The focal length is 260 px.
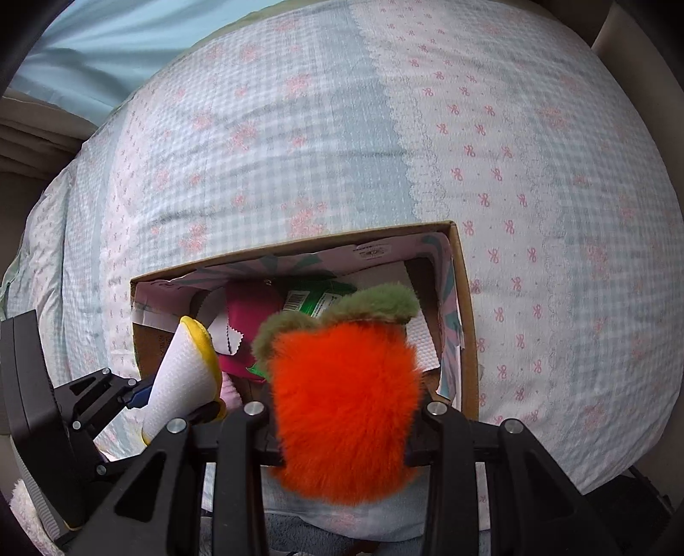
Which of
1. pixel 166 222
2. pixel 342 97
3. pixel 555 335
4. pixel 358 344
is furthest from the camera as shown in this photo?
pixel 166 222

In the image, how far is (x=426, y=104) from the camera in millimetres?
243

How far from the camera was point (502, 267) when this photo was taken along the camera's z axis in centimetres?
23.3

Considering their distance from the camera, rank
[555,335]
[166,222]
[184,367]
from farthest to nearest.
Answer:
1. [166,222]
2. [555,335]
3. [184,367]

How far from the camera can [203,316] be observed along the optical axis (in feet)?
0.88

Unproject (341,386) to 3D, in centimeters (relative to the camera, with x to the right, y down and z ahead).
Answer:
(0.0, 2.7, 7.1)

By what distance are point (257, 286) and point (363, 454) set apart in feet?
0.70

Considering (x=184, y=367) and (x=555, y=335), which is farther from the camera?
(x=555, y=335)

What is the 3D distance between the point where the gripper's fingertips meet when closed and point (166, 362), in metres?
0.12

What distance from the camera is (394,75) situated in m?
0.25

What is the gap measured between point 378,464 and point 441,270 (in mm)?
166

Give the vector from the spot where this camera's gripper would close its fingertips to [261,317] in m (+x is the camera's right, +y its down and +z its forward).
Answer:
(-0.078, -0.013, 0.109)

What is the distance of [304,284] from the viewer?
25.6 cm

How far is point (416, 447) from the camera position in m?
0.07

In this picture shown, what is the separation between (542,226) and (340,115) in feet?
0.88

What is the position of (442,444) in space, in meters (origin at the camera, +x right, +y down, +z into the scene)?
(0.027, 0.042, 0.060)

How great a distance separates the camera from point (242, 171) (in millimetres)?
293

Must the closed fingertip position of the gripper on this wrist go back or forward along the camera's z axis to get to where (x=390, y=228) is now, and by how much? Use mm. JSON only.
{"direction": "forward", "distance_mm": 35}

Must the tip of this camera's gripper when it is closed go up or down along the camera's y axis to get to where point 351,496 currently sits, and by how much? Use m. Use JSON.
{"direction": "down", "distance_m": 0.025}

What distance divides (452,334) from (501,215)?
149mm

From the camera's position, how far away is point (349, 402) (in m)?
0.07

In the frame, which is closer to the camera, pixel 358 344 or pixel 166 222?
pixel 358 344

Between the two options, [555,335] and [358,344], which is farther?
[555,335]

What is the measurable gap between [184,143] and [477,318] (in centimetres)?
48.4

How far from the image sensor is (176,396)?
132mm

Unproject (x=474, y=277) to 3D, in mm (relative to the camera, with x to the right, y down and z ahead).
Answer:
(133, -15, 241)

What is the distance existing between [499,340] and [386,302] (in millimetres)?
211
